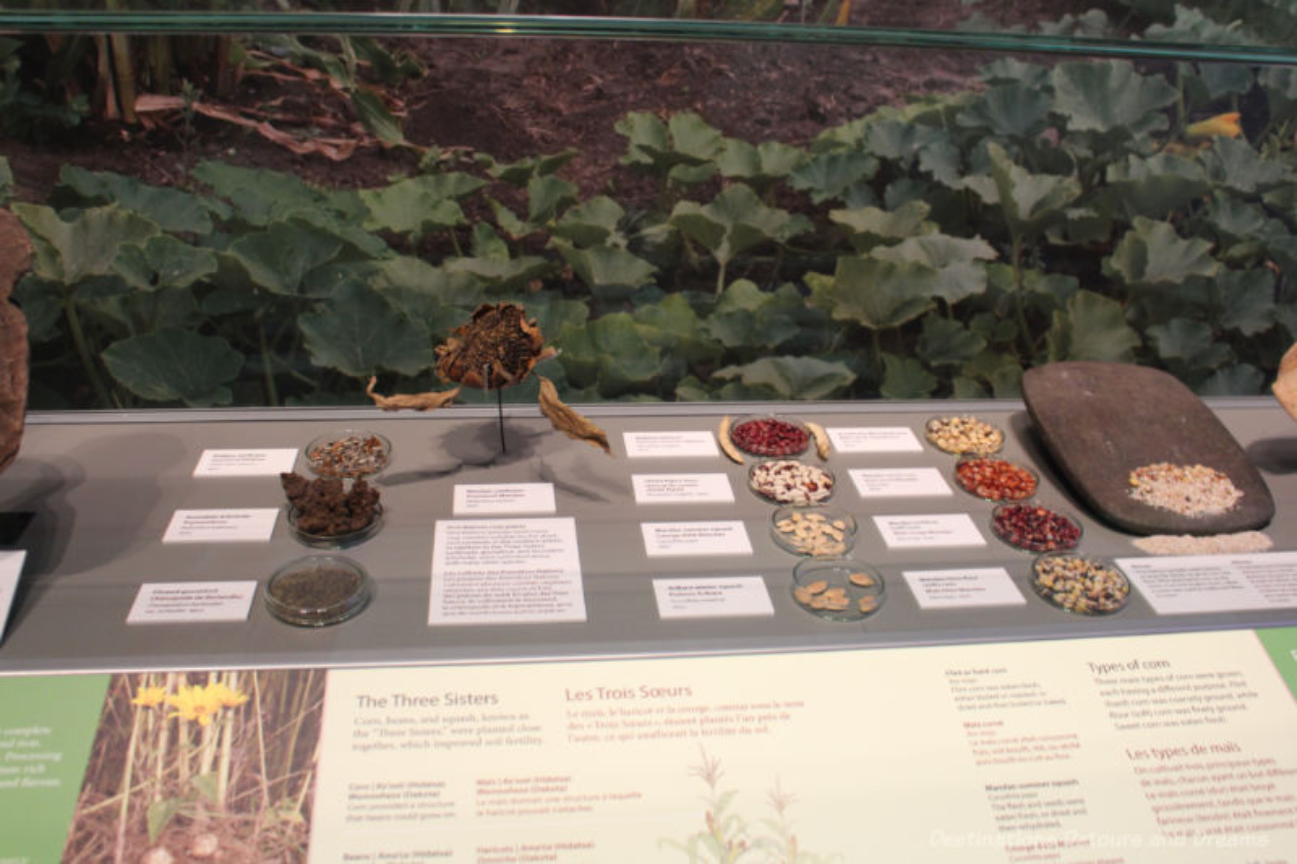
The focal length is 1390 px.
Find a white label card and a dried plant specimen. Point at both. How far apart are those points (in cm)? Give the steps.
White label card: at (506, 571), depth ≈ 125.2 cm
Dried plant specimen: at (495, 368), depth ≈ 133.3 cm
Offset in the image plane ≈ 18.7 cm
Depth offset = 133.3 - 125.2 = 8.1 cm
Straight-line distance = sqrt(offset in the image plane^2 + depth offset^2) = sqrt(18.7^2 + 8.1^2) = 20.4 cm
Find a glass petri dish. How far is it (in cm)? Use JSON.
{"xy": [318, 590], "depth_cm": 120.4}
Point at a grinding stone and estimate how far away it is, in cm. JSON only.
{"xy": [1137, 436], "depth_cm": 146.2}
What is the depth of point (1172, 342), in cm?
183.4
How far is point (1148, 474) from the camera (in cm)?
141.6
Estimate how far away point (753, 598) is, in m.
1.238
